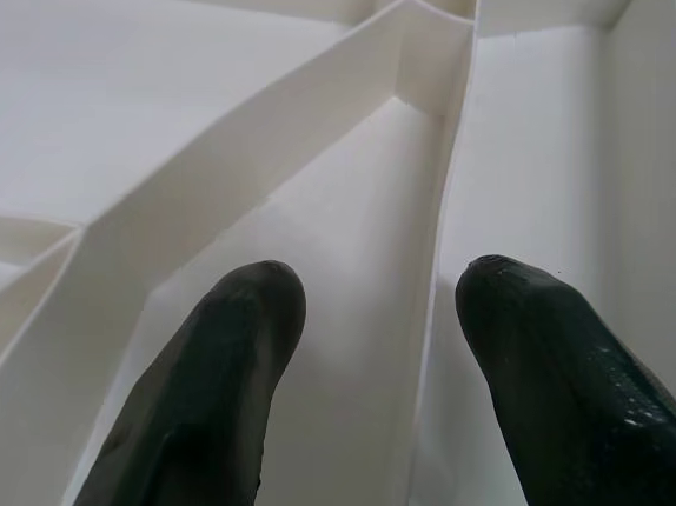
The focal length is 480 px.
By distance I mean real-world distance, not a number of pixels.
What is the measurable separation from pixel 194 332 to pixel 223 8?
15.6cm

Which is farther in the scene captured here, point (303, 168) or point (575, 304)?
point (303, 168)

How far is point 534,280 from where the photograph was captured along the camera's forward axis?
0.261 ft

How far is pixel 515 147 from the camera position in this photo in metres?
0.15

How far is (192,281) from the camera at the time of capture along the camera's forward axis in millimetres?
134

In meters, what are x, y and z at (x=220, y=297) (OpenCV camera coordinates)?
(-0.019, 0.007, 0.076)

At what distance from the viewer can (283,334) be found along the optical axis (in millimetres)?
84

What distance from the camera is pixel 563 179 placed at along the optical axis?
147mm

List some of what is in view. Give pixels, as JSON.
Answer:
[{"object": "rib", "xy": [438, 242]}]

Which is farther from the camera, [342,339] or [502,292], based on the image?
[342,339]

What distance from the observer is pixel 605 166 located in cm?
14.7

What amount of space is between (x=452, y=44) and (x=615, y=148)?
62 mm

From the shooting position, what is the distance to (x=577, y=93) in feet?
0.53

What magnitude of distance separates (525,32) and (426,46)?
2.11 inches

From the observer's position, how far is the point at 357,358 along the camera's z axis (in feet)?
0.39

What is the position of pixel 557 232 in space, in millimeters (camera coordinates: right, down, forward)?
(64, -6, 138)

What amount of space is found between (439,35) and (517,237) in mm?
63
